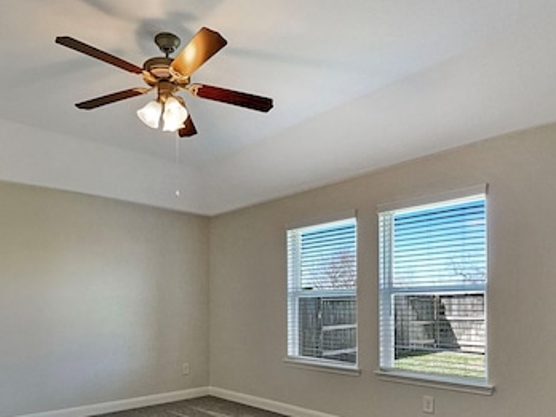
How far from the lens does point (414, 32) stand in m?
2.88

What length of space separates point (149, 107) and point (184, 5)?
0.58 m

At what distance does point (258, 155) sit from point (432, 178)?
1.67 metres

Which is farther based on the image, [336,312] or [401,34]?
[336,312]

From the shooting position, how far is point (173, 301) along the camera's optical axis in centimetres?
551

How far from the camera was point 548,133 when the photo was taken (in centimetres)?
337

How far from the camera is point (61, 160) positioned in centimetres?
439

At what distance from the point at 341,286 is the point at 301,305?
60 cm

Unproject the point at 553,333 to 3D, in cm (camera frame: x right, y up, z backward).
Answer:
(181, -84, -314)

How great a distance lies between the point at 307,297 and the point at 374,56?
2630 millimetres

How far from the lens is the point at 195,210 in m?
5.76

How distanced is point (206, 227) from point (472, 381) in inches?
145

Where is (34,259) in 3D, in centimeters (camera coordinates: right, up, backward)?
(-245, -52, -440)

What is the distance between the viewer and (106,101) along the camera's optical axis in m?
2.79

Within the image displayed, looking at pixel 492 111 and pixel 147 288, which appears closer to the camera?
pixel 492 111

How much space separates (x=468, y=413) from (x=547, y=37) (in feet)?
8.28

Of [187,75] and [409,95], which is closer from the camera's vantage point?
[187,75]

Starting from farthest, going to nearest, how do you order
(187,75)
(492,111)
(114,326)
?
(114,326) > (492,111) > (187,75)

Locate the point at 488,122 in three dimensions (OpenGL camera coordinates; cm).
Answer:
(145, 58, -348)

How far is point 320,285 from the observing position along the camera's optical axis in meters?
4.79

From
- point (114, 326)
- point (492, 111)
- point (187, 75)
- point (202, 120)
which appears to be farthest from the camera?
point (114, 326)

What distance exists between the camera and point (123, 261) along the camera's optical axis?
16.8 feet

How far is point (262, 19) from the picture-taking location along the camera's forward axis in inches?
108
